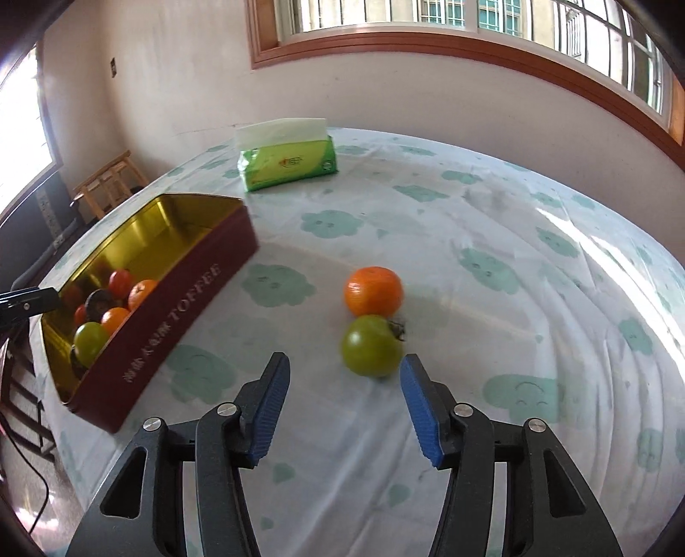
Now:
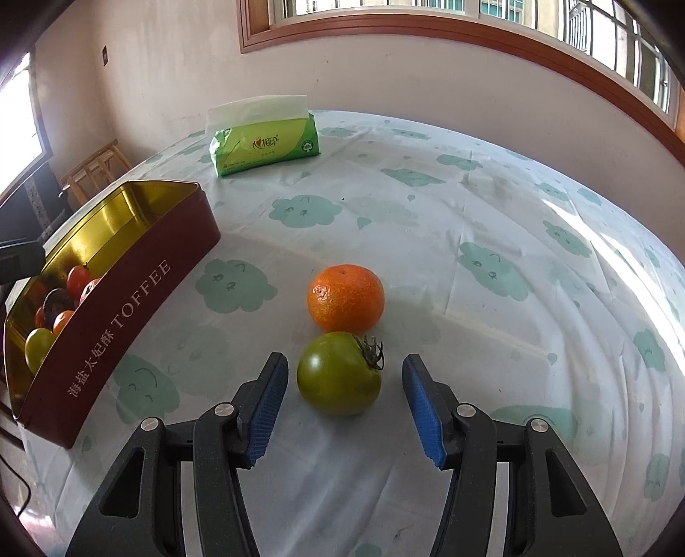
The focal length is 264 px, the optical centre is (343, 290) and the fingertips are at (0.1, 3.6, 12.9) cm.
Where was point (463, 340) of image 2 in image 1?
[465, 325]
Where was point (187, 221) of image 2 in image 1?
[234, 232]
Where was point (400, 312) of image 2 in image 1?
[415, 304]
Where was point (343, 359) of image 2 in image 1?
[378, 333]
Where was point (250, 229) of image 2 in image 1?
[284, 238]
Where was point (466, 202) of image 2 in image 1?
[467, 215]
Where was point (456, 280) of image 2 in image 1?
[459, 279]
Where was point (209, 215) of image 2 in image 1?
[251, 227]
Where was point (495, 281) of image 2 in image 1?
[491, 279]
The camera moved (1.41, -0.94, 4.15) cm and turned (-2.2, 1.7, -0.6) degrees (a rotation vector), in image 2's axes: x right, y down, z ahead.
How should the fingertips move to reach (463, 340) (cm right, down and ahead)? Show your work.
Match in image 1: (465, 325)
Lens distortion: small
Without the rotation = (465, 325) rotated by (2.2, -1.7, 0.6) degrees = (455, 316)
Disparity in y = 316 − 340 = -24 px
Pixels from centre = 316 − 290 = 26 px
Depth = (focal length × move down − pixels from centre × move ahead) / disparity = (264 × (-0.94) − 26 × 4.15) / (-24) = (-248.16 − 107.9) / (-24) = -356.06 / (-24) = 14.8 cm
Right of the camera ≈ 7.4 cm
Down from the camera ≈ 3.1 cm
From the fingertips = (right, down, depth) − fingertips = (7.4, 3.1, 14.8) − (0.1, 3.6, 12.9) = (7.3, -0.5, 1.9) cm
If I closed now, would that point be between the fingertips? no
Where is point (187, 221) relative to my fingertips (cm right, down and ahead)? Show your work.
Match in image 1: (234, 232)
Lens distortion: too large to triangulate
Estimated depth ≈ 16.4 cm
Right of the camera ≈ -11.4 cm
Down from the camera ≈ -5.0 cm
From the fingertips = (right, down, depth) − fingertips = (-11.4, -5.0, 16.4) − (0.1, 3.6, 12.9) = (-11.5, -8.6, 3.5) cm
If I closed now, would that point be between the fingertips? no
